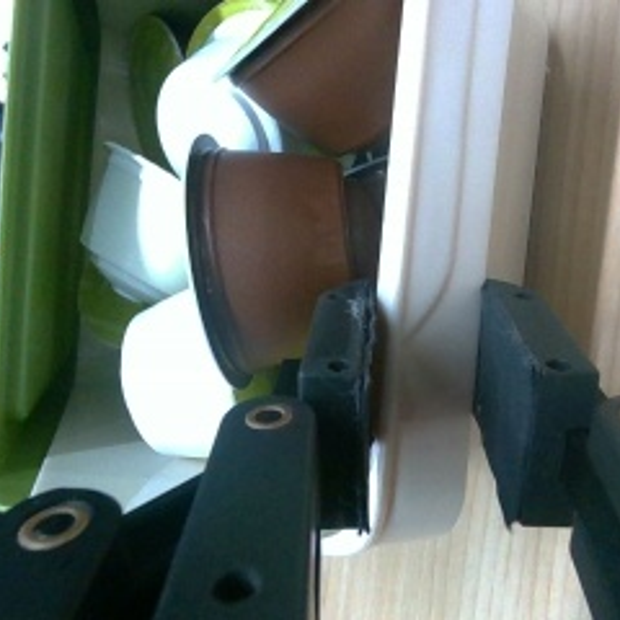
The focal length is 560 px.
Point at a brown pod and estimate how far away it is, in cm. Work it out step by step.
Location: (269, 249)
Edges: (282, 156), (282, 357)
Apparent size = 357 - 156 = 201 px
True size ~ 3.5 cm
Depth = focal length * true size / apparent size = 560 * 3.5 / 201 = 9.8 cm
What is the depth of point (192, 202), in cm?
8.9
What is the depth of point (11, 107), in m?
0.125
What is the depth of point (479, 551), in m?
0.171
